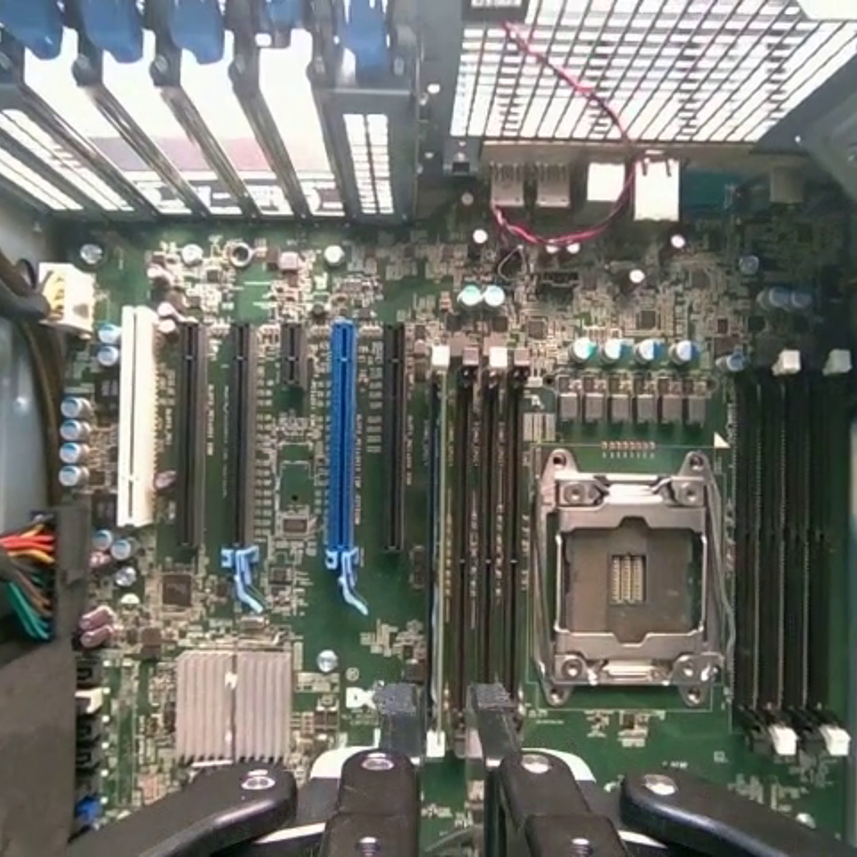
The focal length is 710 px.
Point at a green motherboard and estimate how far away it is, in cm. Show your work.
Location: (615, 356)
Edges: (128, 534), (842, 515)
Span in the image = √((842 - 128)² + (534 - 515)²) = 714 px
Physical span ≈ 29.3 cm
Depth = focal length × physical span / span in the image = 710 × 29.3 / 714 = 29.1 cm
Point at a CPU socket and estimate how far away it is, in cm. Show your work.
Location: (627, 607)
Edges: (626, 683), (629, 473)
Span in the image = √((629 - 626)² + (683 - 473)²) = 210 px
Physical span ≈ 8.5 cm
Depth = focal length × physical span / span in the image = 710 × 8.5 / 210 = 28.7 cm
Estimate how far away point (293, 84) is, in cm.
18.5
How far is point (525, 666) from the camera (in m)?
0.285
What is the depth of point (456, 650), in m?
0.284
